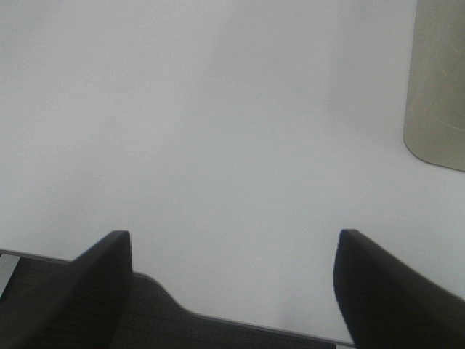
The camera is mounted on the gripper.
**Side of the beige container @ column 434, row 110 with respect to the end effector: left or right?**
Right for the beige container @ column 434, row 110.

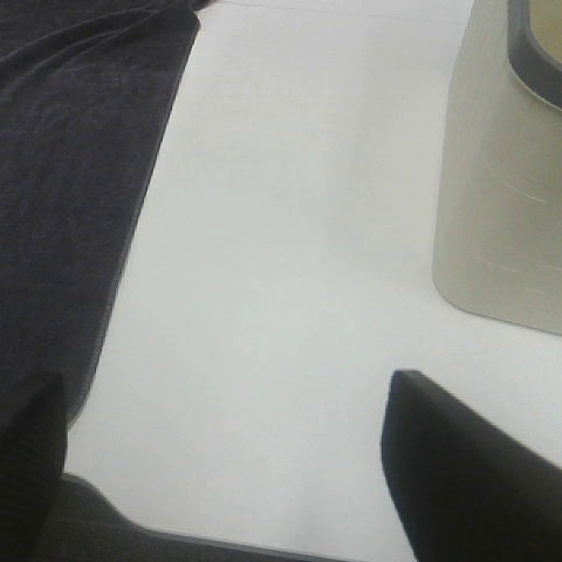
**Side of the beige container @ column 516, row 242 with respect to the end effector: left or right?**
Right for the beige container @ column 516, row 242.

